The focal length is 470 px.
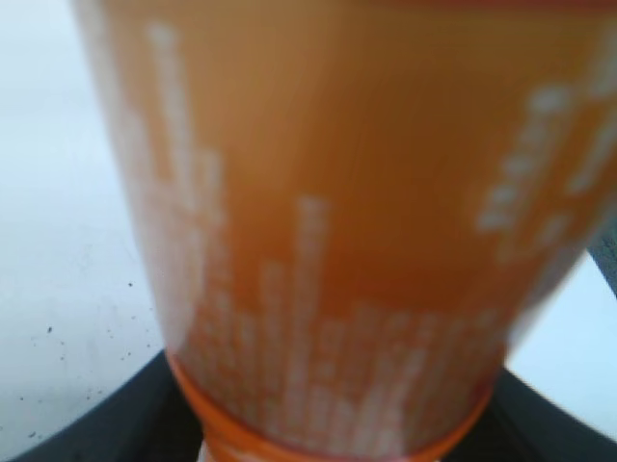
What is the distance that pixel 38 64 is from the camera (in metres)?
0.295

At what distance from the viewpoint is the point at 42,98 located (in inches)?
10.59

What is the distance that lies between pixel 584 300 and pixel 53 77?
31.8cm

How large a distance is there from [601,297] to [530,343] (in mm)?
52

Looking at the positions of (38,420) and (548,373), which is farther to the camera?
(548,373)

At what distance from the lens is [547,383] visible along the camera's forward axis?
0.206m

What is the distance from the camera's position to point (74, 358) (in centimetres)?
16.4

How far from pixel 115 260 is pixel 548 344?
195 millimetres

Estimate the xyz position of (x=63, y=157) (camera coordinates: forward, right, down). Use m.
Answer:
(0.235, -0.121, -0.029)

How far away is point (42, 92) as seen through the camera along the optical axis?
0.273 metres

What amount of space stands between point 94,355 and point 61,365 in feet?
0.035

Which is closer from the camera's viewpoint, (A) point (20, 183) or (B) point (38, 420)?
(B) point (38, 420)

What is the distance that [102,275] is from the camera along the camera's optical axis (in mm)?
188

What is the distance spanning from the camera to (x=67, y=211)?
21.1 cm

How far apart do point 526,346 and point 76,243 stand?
202mm

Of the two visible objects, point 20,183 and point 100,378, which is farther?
point 20,183

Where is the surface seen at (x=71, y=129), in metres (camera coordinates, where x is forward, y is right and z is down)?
(0.251, -0.124, -0.045)

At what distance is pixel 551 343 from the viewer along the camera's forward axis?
220mm

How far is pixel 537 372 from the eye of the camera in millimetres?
209

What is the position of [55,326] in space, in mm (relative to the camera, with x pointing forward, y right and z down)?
(172, -91, 40)
